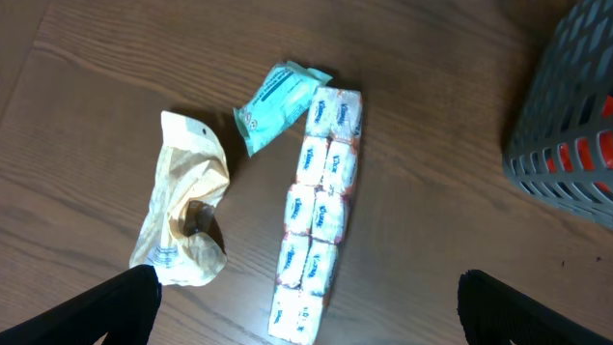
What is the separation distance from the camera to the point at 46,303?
428 millimetres

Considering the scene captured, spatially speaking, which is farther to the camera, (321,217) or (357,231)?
(357,231)

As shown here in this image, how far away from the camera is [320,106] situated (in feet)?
1.10

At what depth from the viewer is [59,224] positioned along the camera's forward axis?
0.44m

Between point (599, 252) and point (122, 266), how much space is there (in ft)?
1.95

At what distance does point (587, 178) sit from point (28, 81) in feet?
2.19

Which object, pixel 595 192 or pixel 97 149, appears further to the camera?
pixel 97 149

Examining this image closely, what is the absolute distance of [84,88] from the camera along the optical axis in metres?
0.45

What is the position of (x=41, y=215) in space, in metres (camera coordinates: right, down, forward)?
(-0.375, 0.061, 0.440)

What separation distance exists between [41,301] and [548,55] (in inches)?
27.84

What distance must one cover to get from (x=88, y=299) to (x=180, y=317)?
1.280ft

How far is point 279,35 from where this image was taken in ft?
1.39

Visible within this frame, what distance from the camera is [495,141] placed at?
15.00 inches

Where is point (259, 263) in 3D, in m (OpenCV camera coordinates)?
(-0.060, 0.116, 0.400)

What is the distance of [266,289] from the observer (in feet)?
1.30

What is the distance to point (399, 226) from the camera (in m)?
0.39

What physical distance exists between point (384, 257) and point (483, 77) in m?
0.26

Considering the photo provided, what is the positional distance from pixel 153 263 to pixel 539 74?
49.5 cm

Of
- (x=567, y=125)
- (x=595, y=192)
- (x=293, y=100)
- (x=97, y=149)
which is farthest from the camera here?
(x=97, y=149)

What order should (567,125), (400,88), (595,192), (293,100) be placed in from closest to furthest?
(595,192) → (567,125) → (293,100) → (400,88)

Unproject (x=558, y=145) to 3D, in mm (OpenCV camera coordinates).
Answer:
(201, -22, 246)

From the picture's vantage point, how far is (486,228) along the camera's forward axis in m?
0.37

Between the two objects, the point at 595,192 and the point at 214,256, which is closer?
the point at 595,192
